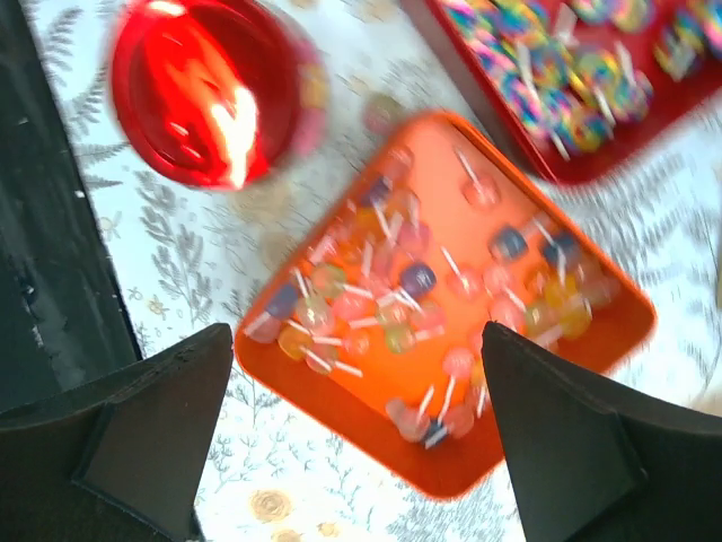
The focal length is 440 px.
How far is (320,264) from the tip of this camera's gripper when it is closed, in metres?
0.143

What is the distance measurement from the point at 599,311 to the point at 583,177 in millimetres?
103

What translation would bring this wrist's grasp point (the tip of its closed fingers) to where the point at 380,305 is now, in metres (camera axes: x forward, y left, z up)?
(0.149, -0.014, -0.001)

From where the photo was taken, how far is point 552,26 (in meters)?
0.240

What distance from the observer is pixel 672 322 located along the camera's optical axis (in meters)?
0.310

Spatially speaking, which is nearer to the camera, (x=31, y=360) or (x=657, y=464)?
(x=657, y=464)

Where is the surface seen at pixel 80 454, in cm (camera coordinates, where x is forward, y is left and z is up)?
(6.9, 4.4, -2.8)

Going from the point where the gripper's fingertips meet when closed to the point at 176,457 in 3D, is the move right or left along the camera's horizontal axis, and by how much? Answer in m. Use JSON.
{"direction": "left", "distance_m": 0.043}

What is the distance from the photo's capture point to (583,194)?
0.280m

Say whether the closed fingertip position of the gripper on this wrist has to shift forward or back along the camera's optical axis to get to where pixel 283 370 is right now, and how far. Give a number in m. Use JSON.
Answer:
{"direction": "forward", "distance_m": 0.136}

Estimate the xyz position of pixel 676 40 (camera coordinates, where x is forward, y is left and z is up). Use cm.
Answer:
(23.9, -17.2, 12.9)

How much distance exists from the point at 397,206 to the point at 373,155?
0.112 feet

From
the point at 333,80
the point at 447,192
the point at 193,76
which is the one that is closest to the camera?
the point at 193,76

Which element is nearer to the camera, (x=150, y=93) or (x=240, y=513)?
(x=150, y=93)

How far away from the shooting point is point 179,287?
30.2 cm

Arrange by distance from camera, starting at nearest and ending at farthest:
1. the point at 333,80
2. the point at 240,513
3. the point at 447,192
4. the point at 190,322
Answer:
the point at 333,80
the point at 447,192
the point at 190,322
the point at 240,513

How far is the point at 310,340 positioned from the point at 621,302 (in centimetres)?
20.1

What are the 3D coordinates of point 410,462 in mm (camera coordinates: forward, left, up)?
(304, -34, -128)

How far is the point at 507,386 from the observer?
4.81 inches

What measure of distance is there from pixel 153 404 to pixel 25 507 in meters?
0.033

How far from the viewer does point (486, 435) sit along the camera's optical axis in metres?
0.306

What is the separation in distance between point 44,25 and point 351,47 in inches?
6.83

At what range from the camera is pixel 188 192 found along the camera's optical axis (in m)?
0.280

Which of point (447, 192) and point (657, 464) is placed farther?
point (447, 192)

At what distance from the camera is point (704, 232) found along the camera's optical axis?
0.287 meters

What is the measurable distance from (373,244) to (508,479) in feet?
0.755

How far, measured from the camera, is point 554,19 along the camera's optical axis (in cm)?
24.0
